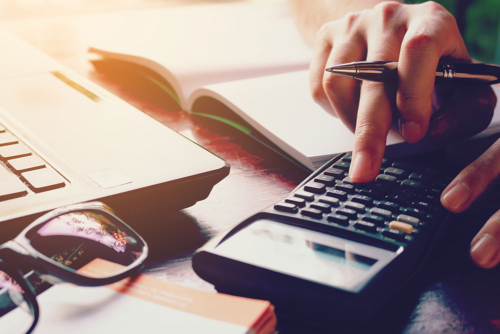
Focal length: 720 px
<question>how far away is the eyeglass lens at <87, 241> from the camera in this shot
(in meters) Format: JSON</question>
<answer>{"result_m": 0.276}</answer>
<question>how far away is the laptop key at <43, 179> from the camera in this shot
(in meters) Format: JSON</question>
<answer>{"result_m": 0.289}</answer>
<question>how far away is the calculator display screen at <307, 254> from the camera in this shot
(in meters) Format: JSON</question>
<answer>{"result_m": 0.268}</answer>
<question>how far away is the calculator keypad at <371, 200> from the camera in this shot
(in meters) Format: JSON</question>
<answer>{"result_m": 0.298}</answer>
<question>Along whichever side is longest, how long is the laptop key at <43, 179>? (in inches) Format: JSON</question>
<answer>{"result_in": 0.7}</answer>
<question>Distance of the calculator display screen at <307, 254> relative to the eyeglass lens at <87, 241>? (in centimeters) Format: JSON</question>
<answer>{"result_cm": 8.4}</answer>
